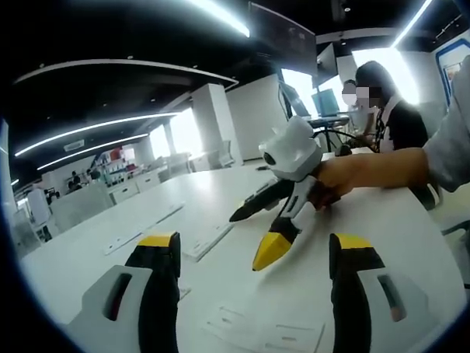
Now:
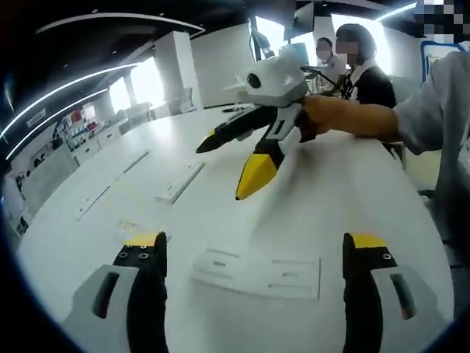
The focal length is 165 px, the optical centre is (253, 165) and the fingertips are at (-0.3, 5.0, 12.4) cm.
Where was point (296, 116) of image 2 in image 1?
[309, 190]
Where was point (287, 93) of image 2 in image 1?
[299, 168]
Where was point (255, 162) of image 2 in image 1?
[269, 239]
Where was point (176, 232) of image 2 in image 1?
[197, 287]
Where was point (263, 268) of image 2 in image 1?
[265, 329]
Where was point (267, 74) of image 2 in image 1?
[279, 151]
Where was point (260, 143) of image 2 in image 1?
[275, 221]
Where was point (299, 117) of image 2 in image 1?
[312, 189]
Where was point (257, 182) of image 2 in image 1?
[270, 257]
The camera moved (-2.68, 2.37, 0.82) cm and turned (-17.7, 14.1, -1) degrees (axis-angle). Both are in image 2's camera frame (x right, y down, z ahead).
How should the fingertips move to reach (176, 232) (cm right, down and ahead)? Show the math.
In image 1: (197, 287)
Lens distortion: too large to triangulate
Depth ≈ 16.4 cm
Right of the camera ≈ -8.8 cm
Down from the camera ≈ 7.7 cm
From the fingertips = (right, down, depth) - fingertips = (-8.8, 7.7, 16.4) - (-0.3, 5.0, 12.4) = (-8.5, 2.7, 4.0) cm
Between the fingers? no
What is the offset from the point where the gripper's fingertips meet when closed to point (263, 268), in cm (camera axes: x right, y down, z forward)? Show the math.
In image 1: (265, 329)
Lens distortion: too large to triangulate
Depth ≈ 12.1 cm
Right of the camera ≈ 0.9 cm
Down from the camera ≈ 8.8 cm
From the fingertips = (right, down, depth) - fingertips = (0.9, 8.8, 12.1) - (-0.3, 5.0, 12.4) = (1.2, 3.8, -0.3) cm
Between the fingers? no
